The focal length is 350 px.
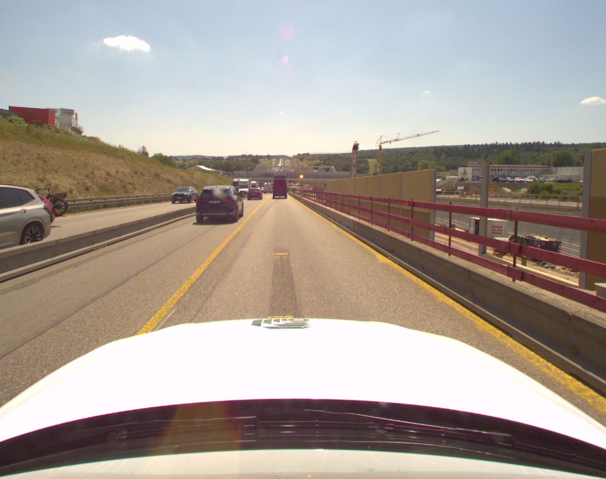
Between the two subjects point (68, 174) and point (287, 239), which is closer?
point (287, 239)

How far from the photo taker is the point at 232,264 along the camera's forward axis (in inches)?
276

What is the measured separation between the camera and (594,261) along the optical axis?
4.33 m

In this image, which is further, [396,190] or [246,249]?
[396,190]

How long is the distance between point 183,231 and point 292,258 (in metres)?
6.05

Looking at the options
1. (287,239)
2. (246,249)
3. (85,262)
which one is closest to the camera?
(85,262)

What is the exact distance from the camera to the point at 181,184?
216 feet

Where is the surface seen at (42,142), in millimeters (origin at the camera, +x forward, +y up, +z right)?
(34472, 10054, -27925)

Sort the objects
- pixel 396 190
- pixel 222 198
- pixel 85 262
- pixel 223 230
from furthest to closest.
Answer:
pixel 396 190
pixel 222 198
pixel 223 230
pixel 85 262

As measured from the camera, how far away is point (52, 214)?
28.5 ft

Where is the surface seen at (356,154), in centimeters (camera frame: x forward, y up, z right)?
(6645, 1595, 997)

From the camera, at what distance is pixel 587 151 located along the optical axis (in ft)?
33.1

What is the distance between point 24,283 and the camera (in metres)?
5.58

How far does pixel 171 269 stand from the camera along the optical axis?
6.64 metres

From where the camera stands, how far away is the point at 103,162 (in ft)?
142

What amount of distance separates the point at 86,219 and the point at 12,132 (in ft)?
77.7

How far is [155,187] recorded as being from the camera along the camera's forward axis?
165 ft

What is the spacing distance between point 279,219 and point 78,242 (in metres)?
9.72

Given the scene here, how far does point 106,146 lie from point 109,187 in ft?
67.7

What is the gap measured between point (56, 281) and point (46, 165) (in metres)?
31.3

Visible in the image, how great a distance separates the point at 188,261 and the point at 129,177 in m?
44.8

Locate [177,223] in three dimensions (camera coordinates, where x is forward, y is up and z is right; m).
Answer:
(15.03, 0.68, -5.52)

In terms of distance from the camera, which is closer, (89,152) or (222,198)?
(222,198)
